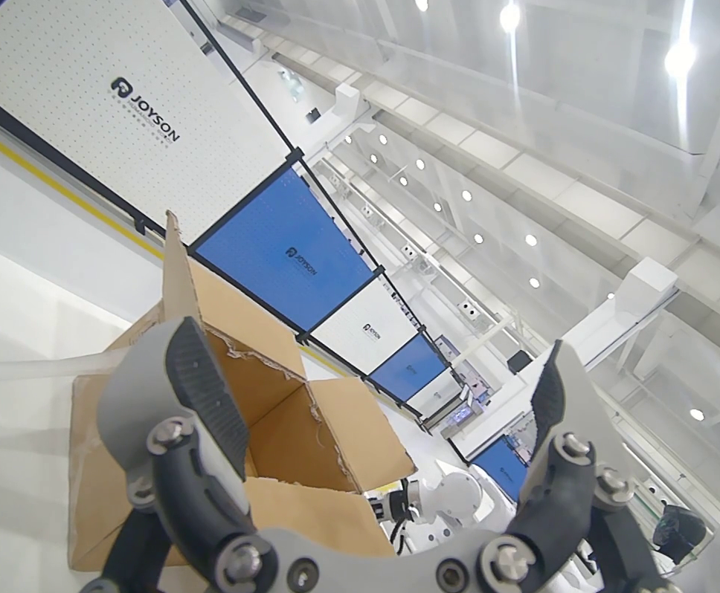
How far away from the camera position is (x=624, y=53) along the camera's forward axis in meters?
3.884

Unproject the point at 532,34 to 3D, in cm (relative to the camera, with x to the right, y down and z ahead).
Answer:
(223.8, -342.3, 462.1)

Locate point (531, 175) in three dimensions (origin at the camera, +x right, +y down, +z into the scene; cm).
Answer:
(279.3, -198.5, 579.0)

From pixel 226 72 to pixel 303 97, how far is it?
6222 millimetres

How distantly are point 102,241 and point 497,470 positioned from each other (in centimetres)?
631.0

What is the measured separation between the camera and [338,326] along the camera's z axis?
3.966 metres

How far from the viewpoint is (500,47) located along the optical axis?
508.1cm

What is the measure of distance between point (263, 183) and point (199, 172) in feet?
1.398

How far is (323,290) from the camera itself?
3540mm

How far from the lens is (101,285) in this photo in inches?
68.72

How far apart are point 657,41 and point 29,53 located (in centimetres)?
527.0

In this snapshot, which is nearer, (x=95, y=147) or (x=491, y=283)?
(x=95, y=147)

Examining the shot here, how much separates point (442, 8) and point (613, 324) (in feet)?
17.568

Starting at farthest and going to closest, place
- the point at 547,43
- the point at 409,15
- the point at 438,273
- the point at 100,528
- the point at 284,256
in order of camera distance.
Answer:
the point at 438,273, the point at 409,15, the point at 547,43, the point at 284,256, the point at 100,528

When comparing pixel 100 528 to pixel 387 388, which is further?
pixel 387 388

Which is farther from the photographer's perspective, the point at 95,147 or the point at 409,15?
the point at 409,15

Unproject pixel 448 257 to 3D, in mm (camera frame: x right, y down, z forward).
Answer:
(1890, -829, 7599)

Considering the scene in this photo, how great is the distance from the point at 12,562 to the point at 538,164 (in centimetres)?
684.3

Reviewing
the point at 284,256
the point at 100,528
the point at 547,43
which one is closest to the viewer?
the point at 100,528

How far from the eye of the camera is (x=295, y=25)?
26.508ft

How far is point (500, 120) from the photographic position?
19.314 feet

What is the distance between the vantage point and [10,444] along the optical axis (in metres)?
0.332

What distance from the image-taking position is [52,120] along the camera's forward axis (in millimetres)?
1882
